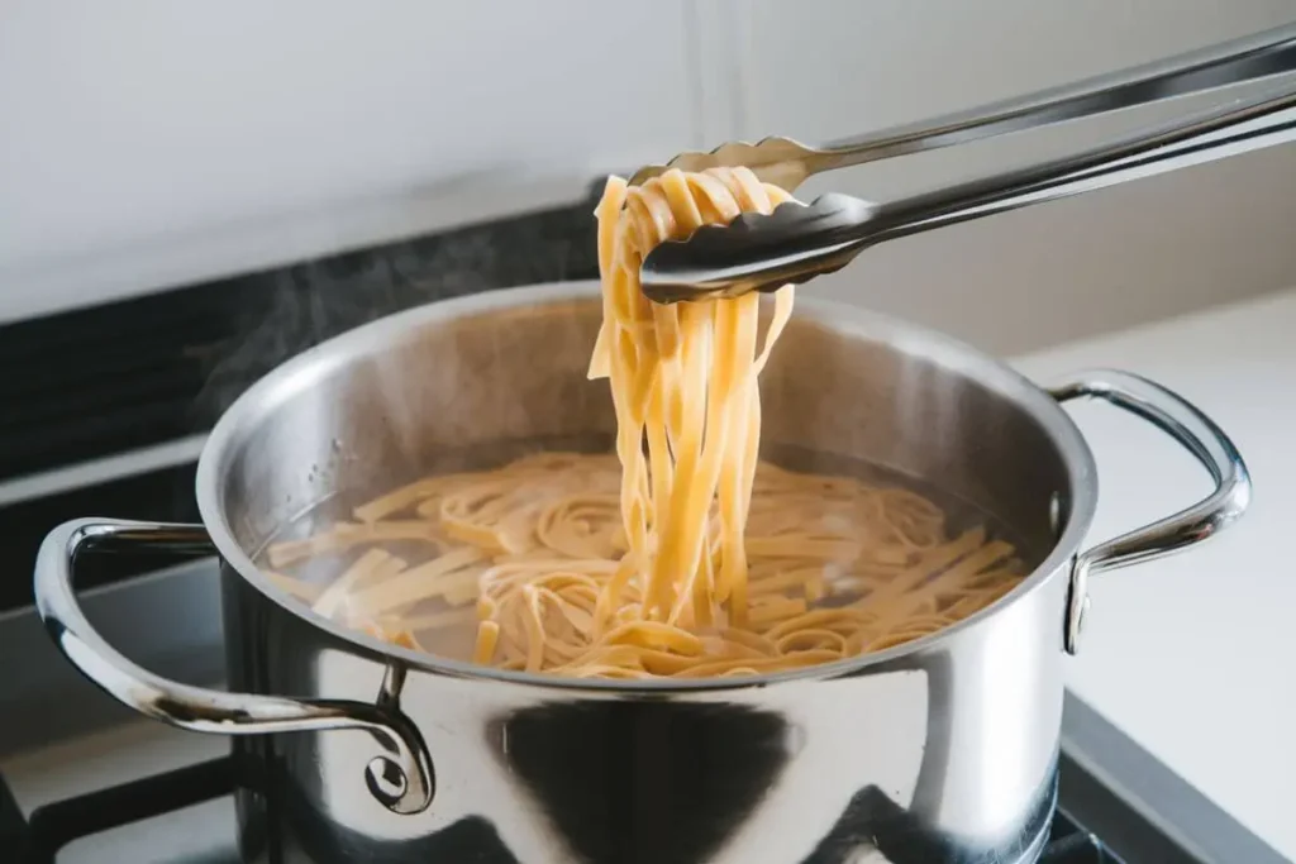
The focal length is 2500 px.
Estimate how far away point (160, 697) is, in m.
0.572
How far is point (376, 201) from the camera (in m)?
0.796
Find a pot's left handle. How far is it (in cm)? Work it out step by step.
Pixel: (206, 705)
Opposite edges: (39, 564), (432, 795)
Size in pixels = sqrt((432 - 39)^2 + (795 - 564)^2) = 456 px
True size ≈ 10.5 cm
Depth = focal length * true size / size in pixels = 2500 * 10.5 / 456 = 57.6 cm
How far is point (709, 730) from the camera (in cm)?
56.0
